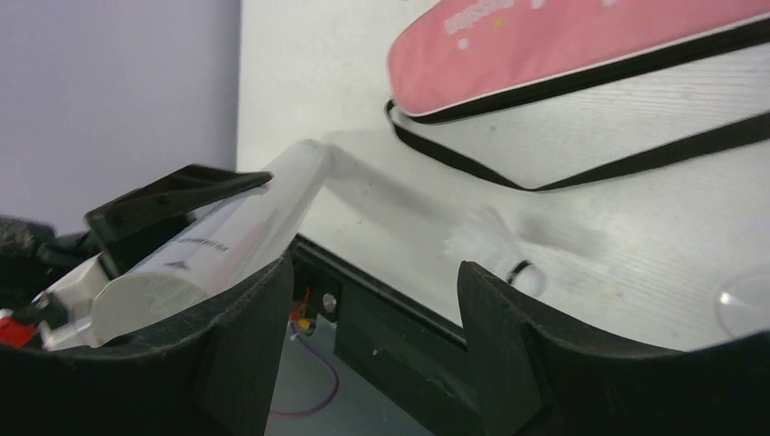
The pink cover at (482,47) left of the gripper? no
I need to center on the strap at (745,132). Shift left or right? Right, I think.
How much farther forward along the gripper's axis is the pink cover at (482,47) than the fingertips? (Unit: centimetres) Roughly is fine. 28 cm.
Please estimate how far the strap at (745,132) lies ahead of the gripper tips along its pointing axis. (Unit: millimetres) Something like 130 mm.
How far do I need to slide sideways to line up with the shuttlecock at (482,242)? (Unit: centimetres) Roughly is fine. 11 cm right, more or less.
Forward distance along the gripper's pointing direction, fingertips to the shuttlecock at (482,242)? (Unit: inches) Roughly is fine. 6 in or so.
